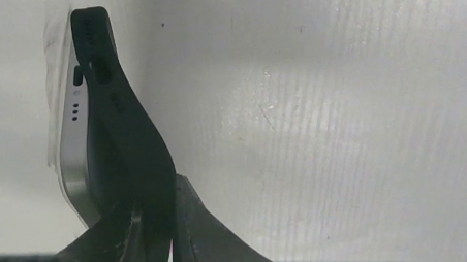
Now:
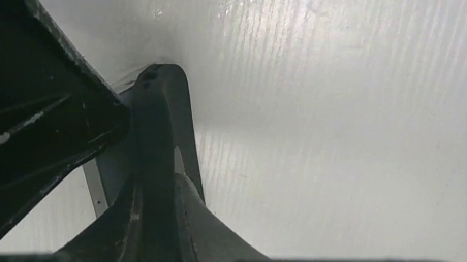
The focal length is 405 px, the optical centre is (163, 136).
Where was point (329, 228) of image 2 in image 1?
[449, 255]
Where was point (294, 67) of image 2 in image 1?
[403, 109]
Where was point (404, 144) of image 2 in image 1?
out of view
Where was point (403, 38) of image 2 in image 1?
out of view
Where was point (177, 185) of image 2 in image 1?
on the gripper
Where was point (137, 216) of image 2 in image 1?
on the gripper
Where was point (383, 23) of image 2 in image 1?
out of view
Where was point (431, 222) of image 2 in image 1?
out of view
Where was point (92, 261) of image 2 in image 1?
on the gripper
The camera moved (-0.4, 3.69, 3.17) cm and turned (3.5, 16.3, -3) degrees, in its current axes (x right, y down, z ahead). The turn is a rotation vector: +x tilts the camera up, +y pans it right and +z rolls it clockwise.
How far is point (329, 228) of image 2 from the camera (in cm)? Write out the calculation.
In image 1: (449, 255)
Lens distortion: small
With the camera's turn undone = (449, 255) rotated by (-3.5, -16.3, 3) degrees = (299, 275)
Parallax in y = 275 - 228 = 47 px
Pixels from centre = 275 - 136 = 139 px
Depth = (focal length * move down - pixels from centre * move ahead) / parallax = (405 * 3.69 - 139 * 3.17) / 47 = (1494.45 - 440.63) / 47 = 1053.82 / 47 = 22.4 cm
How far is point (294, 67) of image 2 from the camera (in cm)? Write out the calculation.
In image 1: (403, 109)
Lens distortion: small
With the camera's turn undone = (403, 109) rotated by (-3.5, -16.3, 3) degrees = (267, 144)
Parallax in y = 144 - 67 = 77 px
Pixels from centre = 144 - 136 = 8 px
Depth = (focal length * move down - pixels from centre * move ahead) / parallax = (405 * 3.69 - 8 * 3.17) / 77 = (1494.45 - 25.36) / 77 = 1469.09 / 77 = 19.1 cm
